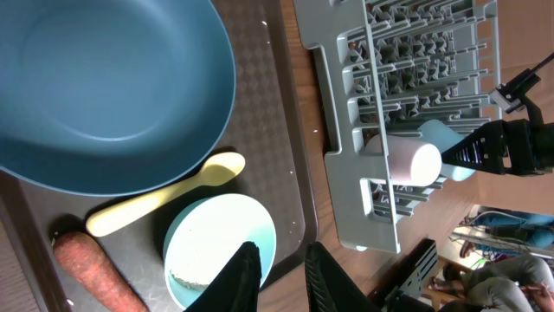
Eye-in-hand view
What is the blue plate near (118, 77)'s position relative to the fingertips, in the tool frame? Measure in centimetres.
Left 14.4 centimetres, up 2.5 centimetres, forward 18.5 centimetres.
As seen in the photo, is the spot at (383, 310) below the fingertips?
Yes.
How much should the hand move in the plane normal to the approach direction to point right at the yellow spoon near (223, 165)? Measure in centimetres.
Left 6.0 centimetres, down 7.2 centimetres.
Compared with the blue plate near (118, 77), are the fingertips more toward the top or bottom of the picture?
Bottom.
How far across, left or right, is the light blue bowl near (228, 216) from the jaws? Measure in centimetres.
Left 5.5 centimetres.
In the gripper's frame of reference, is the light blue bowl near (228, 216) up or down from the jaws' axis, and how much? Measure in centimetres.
Down 12.2 centimetres.
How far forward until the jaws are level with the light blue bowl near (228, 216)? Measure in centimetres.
17.7 centimetres.
